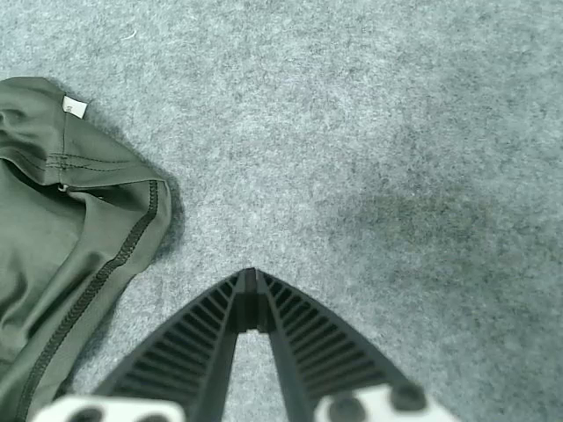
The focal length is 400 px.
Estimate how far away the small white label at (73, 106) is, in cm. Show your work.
Physical size ≈ 1.4 cm
Endpoints: (63, 103), (84, 111)
Size in pixels = √((84 - 63)² + (111 - 103)²) = 22 px
Depth = focal length × physical size / size in pixels = 400 × 1.4 / 22 = 25.5 cm
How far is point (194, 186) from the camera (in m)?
0.242
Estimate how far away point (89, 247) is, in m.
0.208
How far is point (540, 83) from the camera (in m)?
0.218
